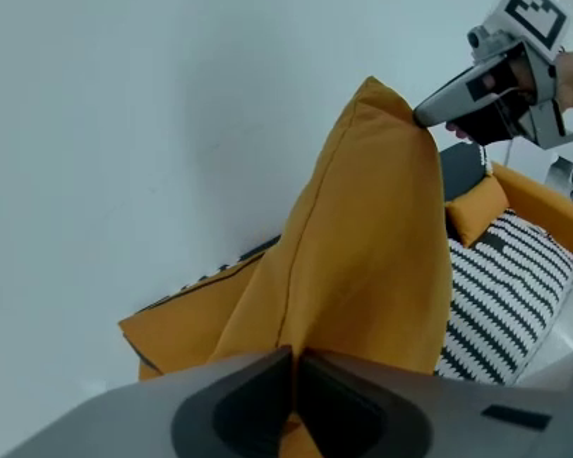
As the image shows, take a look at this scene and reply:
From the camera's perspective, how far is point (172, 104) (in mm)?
350

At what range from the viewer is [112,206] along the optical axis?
0.38 m

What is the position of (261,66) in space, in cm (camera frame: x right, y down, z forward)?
(-5.1, -33.3, 37.7)

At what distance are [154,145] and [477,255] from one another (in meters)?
1.02

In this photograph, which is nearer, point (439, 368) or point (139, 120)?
point (139, 120)

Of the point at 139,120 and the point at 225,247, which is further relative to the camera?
the point at 225,247

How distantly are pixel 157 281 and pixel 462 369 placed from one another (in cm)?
86.7

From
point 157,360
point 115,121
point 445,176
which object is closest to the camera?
point 115,121

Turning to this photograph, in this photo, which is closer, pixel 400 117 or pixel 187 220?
pixel 400 117

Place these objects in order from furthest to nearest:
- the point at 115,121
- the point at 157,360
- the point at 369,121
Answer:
the point at 157,360 > the point at 115,121 > the point at 369,121

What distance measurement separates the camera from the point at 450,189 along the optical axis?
699 millimetres

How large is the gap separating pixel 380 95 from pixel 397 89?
0.48 metres

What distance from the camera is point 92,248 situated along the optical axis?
1.303 ft

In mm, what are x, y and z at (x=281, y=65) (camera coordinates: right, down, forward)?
(-11, -346, 389)

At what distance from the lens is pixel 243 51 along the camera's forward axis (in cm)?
34.8

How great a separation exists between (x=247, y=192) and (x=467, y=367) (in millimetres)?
755

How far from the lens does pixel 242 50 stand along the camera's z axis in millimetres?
345

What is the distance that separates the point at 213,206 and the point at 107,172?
24.1 cm

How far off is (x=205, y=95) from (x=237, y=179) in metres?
0.19

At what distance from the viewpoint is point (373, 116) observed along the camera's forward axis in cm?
17.5

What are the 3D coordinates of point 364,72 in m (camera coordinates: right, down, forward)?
(0.197, -0.404, 0.460)

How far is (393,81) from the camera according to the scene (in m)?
0.50

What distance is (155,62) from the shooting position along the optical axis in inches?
11.71
